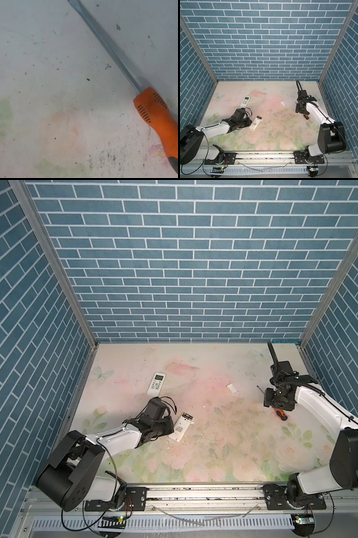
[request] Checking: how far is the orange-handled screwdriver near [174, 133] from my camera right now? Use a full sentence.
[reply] The scene depth at the orange-handled screwdriver near [174, 133] is 14.3 centimetres.
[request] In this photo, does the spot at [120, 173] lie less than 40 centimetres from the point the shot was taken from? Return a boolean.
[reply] true
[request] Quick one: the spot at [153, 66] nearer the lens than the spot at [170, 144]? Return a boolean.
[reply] false
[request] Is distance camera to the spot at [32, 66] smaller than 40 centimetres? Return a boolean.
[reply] true
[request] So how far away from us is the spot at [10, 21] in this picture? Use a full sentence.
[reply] The range from the camera to the spot at [10, 21] is 19.2 centimetres.
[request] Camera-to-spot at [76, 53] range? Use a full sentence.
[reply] The spot at [76, 53] appears at a camera distance of 18.1 centimetres.
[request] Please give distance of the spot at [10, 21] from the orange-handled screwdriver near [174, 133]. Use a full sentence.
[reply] The distance of the spot at [10, 21] from the orange-handled screwdriver near [174, 133] is about 16.4 centimetres.
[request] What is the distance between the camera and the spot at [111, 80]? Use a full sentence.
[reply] The spot at [111, 80] has a depth from the camera of 17.5 centimetres.
